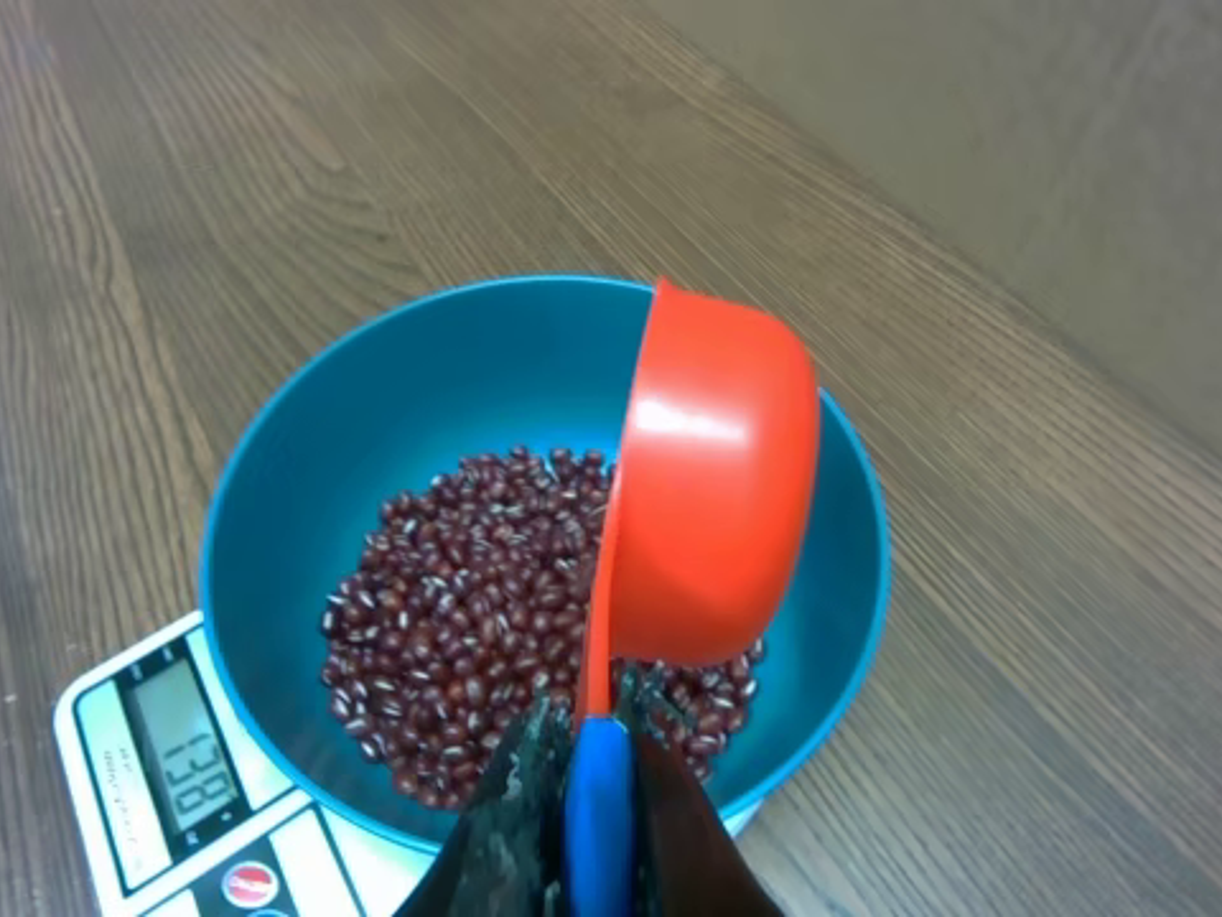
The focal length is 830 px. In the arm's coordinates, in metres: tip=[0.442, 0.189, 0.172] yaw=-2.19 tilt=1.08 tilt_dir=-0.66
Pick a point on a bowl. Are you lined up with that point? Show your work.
Bowl: at (487, 368)
Going straight down, the gripper lands: below the picture
Error right in the picture ≈ -0.035 m
Error up in the picture ≈ 0.157 m
Picture right, in the arm's axes = (cos(yaw), sin(yaw)) = (cos(-2.19), sin(-2.19)) = (-0.580, -0.814)
Picture up, in the arm's axes = (-sin(yaw), cos(yaw)) = (0.814, -0.580)
Move = error right × picture right + error up × picture up = -0.035 × (-0.580, -0.814) + 0.157 × (0.814, -0.580) = (0.148, -0.063) m
Target = tip + move = (0.442, 0.189) + (0.148, -0.063) = (0.590, 0.126) m
Distance to move = √(0.148² + (-0.063)²) = 0.161 m
Lined up (within 0.02 m)? 0.161 ≥ 0.02, so no
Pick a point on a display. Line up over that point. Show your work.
Display: at (189, 765)
Going straight down, the gripper lands: below the picture
Error right in the picture ≈ -0.117 m
Error up in the picture ≈ 0.045 m
Picture right, in the arm's axes = (cos(yaw), sin(yaw)) = (cos(-2.19), sin(-2.19)) = (-0.580, -0.814)
Picture up, in the arm's axes = (-sin(yaw), cos(yaw)) = (0.814, -0.580)
Move = error right × picture right + error up × picture up = -0.117 × (-0.580, -0.814) + 0.045 × (0.814, -0.580) = (0.104, 0.069) m
Target = tip + move = (0.442, 0.189) + (0.104, 0.069) = (0.546, 0.258) m
Distance to move = √(0.104² + 0.069²) = 0.125 m
Lined up before moving (within 0.02 m)? 0.125 ≥ 0.02, so no
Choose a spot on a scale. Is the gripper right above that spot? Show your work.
Scale: at (210, 841)
Going straight down, the gripper lands: below the picture
Error right in the picture ≈ -0.104 m
Error up in the picture ≈ 0.024 m
Picture right, in the arm's axes = (cos(yaw), sin(yaw)) = (cos(-2.19), sin(-2.19)) = (-0.580, -0.814)
Picture up, in the arm's axes = (-sin(yaw), cos(yaw)) = (0.814, -0.580)
Move = error right × picture right + error up × picture up = -0.104 × (-0.580, -0.814) + 0.024 × (0.814, -0.580) = (0.080, 0.071) m
Target = tip + move = (0.442, 0.189) + (0.080, 0.071) = (0.522, 0.260) m
Distance to move = √(0.080² + 0.071²) = 0.107 m
Lined up (within 0.02 m)? 0.107 ≥ 0.02, so no
